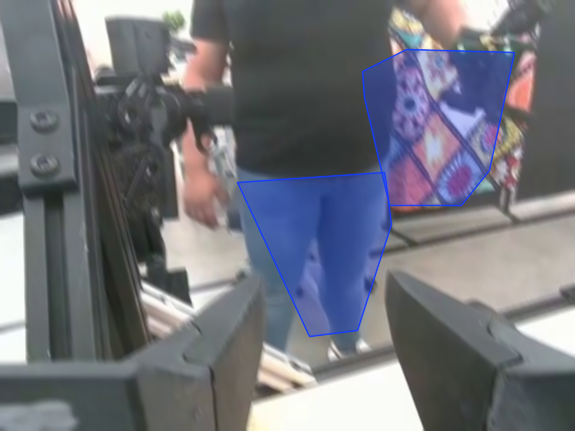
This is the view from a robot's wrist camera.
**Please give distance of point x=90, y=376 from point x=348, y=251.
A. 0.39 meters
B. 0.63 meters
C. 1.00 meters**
C

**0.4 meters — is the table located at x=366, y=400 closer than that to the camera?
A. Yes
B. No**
A

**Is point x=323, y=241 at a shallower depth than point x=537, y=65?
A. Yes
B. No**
A

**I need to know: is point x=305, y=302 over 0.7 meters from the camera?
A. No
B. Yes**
B

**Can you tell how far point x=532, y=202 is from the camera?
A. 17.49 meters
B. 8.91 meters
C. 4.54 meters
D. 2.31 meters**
D

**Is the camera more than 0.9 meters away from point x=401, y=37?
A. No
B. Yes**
B

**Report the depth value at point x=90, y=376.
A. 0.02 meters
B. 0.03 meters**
B

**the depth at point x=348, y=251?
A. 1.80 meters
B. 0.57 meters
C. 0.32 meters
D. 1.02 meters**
D

